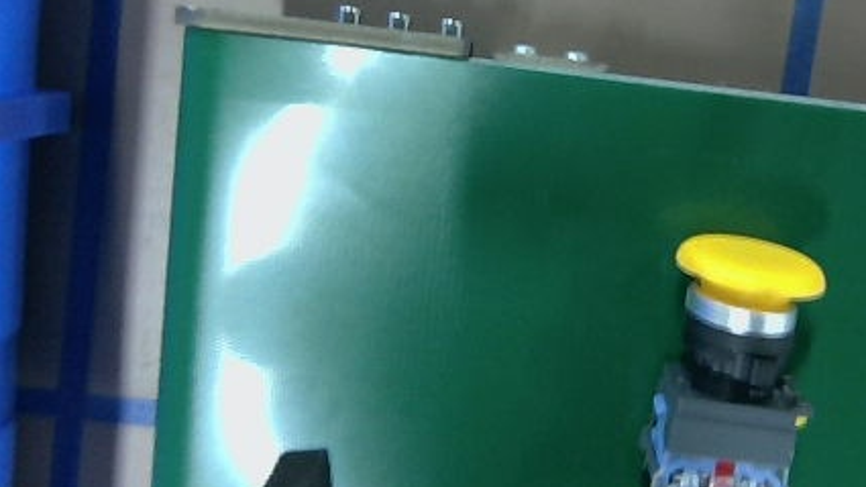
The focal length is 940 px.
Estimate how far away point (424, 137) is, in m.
0.263
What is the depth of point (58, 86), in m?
0.326
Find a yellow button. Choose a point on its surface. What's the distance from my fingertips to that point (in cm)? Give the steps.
Where the fingertips would meet: at (628, 467), depth ~ 16.0 cm
Yellow button: at (742, 272), depth ~ 25.7 cm
Ahead = object depth - fingertip depth = 25.7 - 16.0 = 9.7 cm
Right of the fingertips ~ 3.8 cm
Down from the fingertips ~ -1.8 cm
Distance = sqrt(ahead**2 + right**2 + down**2) = sqrt(9.7**2 + 3.8**2 + (-1.8)**2) = 10.6 cm
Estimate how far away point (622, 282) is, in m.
0.270
